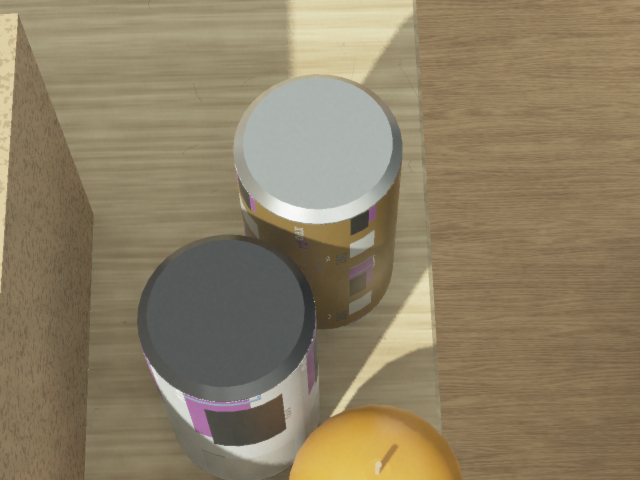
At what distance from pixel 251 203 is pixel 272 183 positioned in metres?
0.015

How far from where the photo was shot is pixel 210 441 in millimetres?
550

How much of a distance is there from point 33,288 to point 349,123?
13.6cm

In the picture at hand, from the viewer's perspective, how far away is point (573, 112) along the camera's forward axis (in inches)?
60.07

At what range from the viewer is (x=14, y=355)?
1.570ft

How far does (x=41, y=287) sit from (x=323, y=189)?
0.114 metres

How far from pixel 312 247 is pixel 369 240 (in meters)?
0.025

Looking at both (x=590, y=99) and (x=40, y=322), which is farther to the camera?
(x=590, y=99)

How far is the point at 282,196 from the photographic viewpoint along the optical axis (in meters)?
0.527

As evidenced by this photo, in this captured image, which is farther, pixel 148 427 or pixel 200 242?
pixel 148 427

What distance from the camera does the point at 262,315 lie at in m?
0.508

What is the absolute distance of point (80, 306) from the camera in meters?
0.615

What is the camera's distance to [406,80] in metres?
0.689

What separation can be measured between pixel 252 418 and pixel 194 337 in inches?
1.62

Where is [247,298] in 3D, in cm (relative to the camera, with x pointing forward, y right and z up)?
(51.0, -2.7, -2.2)

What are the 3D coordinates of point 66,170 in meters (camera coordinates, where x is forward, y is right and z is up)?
(0.593, -0.108, 0.030)

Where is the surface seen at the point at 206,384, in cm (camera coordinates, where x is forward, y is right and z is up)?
(49.7, -4.1, -5.2)

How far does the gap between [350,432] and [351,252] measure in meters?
0.072

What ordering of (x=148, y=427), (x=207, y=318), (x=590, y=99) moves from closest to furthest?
(x=207, y=318)
(x=148, y=427)
(x=590, y=99)

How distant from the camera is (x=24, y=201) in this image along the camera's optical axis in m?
0.505

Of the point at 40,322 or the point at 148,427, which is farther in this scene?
the point at 148,427

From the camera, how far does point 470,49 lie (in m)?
1.561

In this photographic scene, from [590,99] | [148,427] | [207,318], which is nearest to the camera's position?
[207,318]
